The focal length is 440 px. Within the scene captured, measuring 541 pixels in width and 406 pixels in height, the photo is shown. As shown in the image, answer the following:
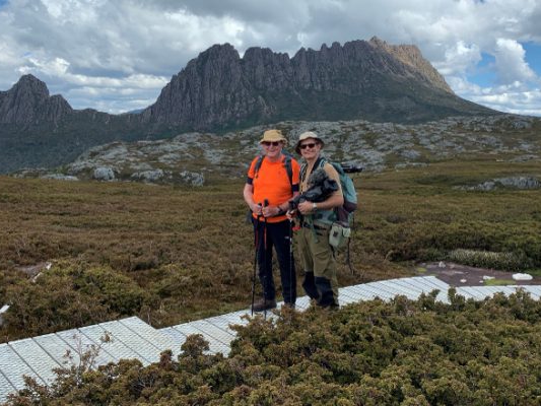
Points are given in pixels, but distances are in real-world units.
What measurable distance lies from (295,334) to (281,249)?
251 cm

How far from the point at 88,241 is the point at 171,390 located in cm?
1316

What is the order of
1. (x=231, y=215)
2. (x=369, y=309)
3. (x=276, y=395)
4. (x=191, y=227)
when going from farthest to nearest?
(x=231, y=215) → (x=191, y=227) → (x=369, y=309) → (x=276, y=395)

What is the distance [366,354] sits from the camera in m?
7.14

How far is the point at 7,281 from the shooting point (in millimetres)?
11606

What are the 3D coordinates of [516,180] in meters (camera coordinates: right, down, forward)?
(30.33, -2.81, 53.73)

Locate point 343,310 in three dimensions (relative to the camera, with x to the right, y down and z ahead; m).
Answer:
(1.43, 2.10, 8.57)

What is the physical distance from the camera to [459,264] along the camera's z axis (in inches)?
665

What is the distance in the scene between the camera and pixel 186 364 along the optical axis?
6.70 m

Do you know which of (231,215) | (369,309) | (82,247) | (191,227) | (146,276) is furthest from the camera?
(231,215)

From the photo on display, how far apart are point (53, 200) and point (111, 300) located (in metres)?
25.3

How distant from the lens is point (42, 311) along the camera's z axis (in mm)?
9576

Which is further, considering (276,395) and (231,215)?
(231,215)

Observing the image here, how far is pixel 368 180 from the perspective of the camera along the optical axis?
67153mm

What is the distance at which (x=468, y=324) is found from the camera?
815cm

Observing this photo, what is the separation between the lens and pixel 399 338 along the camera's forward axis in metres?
7.59

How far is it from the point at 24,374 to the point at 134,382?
6.82 ft

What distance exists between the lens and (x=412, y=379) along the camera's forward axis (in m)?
6.29

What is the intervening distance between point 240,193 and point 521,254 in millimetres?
31720

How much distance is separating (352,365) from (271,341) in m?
1.44

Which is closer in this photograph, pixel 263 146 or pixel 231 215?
pixel 263 146

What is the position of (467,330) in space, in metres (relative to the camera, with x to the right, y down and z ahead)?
(3.43, 2.22, 7.59)

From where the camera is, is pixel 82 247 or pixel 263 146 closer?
pixel 263 146
